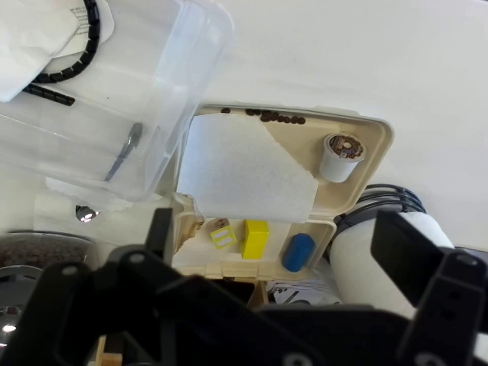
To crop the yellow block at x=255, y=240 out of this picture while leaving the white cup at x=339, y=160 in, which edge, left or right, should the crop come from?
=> left
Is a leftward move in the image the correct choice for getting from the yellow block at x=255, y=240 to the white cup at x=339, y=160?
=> no
